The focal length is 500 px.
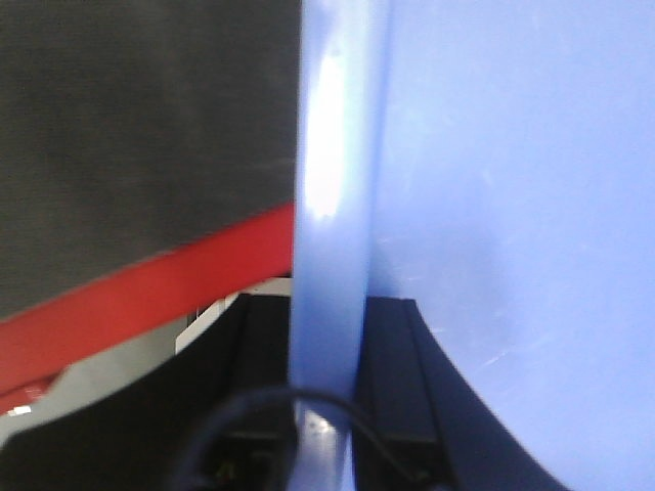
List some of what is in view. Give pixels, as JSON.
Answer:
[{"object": "red band", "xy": [143, 296]}]

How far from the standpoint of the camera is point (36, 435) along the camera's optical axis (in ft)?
0.204

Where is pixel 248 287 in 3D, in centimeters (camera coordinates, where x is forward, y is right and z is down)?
(26.4, -3.5, 3.4)

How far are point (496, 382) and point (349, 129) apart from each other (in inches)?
4.37

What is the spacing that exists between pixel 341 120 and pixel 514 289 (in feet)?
0.304

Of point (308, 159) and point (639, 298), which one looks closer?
point (308, 159)

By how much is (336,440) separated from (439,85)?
0.085 m

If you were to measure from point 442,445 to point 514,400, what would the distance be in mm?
98

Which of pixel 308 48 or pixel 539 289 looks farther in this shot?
pixel 539 289

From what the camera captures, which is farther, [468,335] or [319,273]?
[468,335]

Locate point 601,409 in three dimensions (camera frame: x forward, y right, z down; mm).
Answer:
(162, 91, 59)

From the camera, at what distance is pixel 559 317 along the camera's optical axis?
14.9 centimetres

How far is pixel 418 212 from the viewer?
0.441 ft

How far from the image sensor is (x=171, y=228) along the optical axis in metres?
0.254

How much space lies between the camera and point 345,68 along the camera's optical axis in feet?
0.250

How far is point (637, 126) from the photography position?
0.131m

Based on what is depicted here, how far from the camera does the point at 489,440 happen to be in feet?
0.231

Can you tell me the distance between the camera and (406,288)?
0.141 m
